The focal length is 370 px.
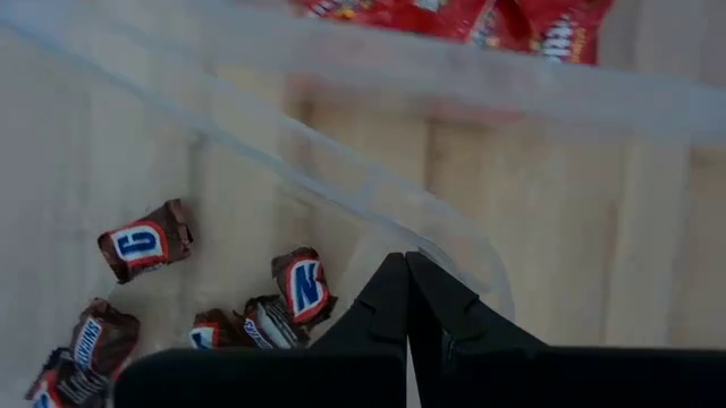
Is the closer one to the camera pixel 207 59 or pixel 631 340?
pixel 207 59

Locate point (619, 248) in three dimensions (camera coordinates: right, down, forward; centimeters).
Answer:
(17.6, 2.9, 25.1)

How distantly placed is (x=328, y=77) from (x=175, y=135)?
0.326 feet

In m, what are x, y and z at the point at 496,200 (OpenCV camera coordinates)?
(0.086, -0.005, 0.241)

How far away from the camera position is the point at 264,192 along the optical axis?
0.227 metres

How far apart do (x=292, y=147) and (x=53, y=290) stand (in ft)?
0.550

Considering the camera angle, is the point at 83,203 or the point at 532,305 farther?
the point at 532,305

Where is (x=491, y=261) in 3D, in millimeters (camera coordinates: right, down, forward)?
(84, 36, 243)

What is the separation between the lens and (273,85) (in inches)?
8.82

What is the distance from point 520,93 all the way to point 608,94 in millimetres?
63

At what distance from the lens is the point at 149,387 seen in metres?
0.036

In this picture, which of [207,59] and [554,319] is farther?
[554,319]

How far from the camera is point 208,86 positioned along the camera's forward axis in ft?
0.724

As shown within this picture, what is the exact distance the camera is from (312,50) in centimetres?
22.5

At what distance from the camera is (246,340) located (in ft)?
0.747

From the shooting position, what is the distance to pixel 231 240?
227 millimetres

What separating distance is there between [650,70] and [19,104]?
397 mm

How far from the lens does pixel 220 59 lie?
0.220 meters

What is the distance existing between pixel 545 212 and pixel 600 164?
0.166ft

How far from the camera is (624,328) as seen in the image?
0.255 meters

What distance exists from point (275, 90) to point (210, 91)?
3.9cm
